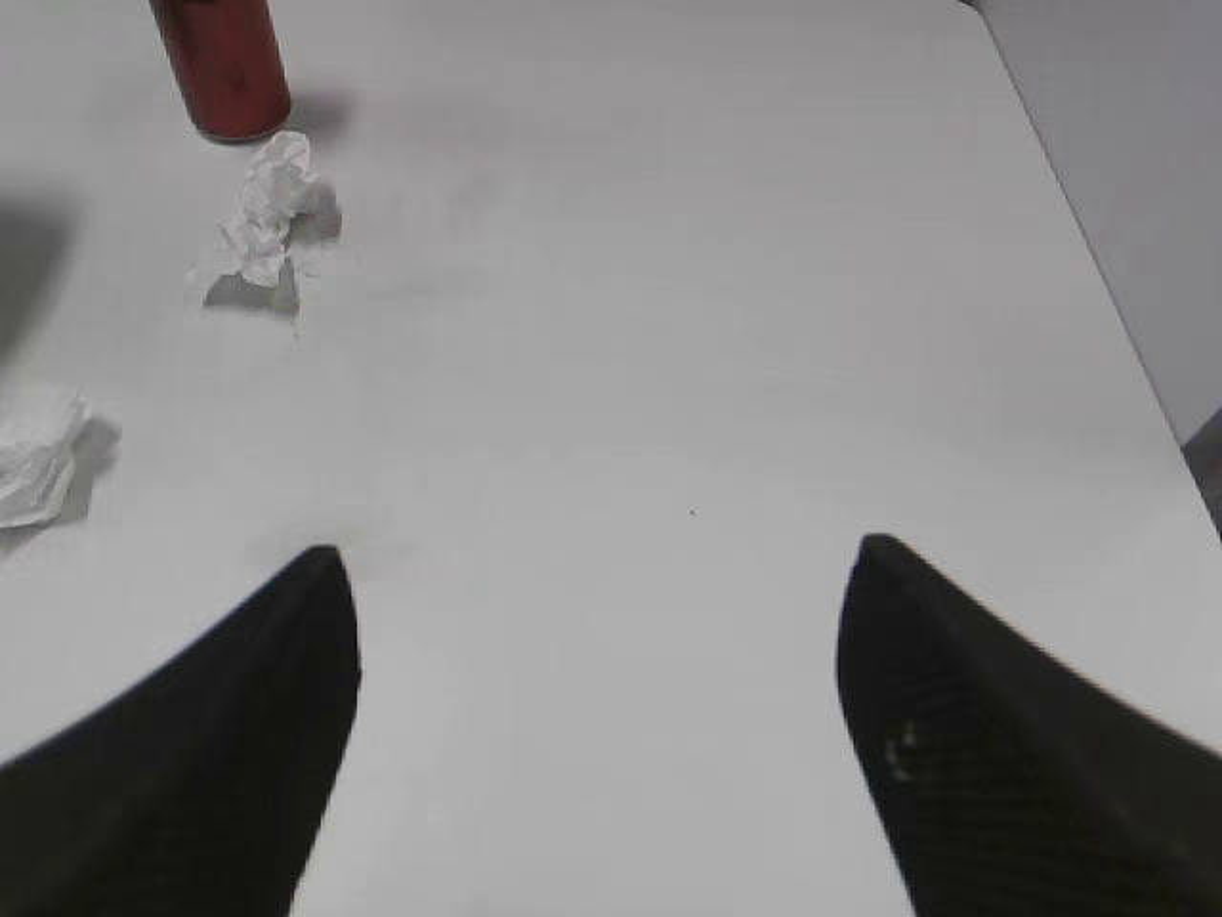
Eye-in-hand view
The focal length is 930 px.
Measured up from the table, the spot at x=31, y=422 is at 2.5 centimetres.
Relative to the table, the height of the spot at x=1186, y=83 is 9.1 centimetres.
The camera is 32.8 centimetres above the table.
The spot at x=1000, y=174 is 0.0 centimetres above the table.
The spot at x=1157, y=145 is 6.2 centimetres above the table.
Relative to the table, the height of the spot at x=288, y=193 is 2.6 centimetres.
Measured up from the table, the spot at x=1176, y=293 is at 3.1 centimetres.
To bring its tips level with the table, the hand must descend 21.6 centimetres.
